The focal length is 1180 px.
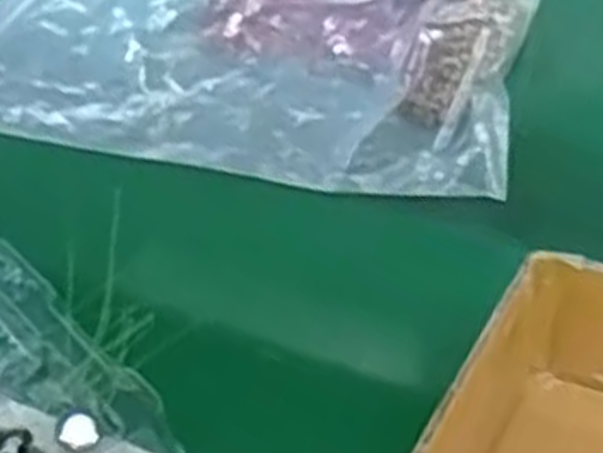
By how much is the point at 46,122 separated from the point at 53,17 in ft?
0.360

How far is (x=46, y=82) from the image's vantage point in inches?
24.84

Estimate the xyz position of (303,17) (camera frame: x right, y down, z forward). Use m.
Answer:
(0.001, -0.113, 0.639)

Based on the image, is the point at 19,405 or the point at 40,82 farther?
the point at 40,82

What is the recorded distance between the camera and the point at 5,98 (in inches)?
24.37

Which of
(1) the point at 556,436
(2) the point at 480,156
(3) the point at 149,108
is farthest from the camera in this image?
(3) the point at 149,108

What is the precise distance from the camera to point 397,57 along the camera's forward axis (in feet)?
1.920

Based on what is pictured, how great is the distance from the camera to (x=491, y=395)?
1.364ft

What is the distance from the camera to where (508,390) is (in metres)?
0.419

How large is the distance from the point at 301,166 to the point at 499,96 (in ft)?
0.317

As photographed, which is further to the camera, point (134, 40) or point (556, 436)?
point (134, 40)

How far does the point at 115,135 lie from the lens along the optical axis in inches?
22.71

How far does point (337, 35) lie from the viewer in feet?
2.034

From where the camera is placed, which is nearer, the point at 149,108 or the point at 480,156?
the point at 480,156

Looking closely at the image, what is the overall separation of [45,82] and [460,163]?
0.240 m

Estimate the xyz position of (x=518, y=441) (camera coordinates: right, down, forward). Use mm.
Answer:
(73, 72, 401)

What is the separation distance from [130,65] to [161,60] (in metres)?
0.019

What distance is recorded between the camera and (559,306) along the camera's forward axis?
16.41 inches

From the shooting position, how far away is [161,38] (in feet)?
2.125

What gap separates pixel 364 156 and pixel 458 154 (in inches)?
1.69

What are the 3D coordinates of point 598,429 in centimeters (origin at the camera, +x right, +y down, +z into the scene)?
(10.1, 6.9, 40.5)

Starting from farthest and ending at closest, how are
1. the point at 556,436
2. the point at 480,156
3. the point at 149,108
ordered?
the point at 149,108
the point at 480,156
the point at 556,436

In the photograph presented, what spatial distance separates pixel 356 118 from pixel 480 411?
7.54 inches
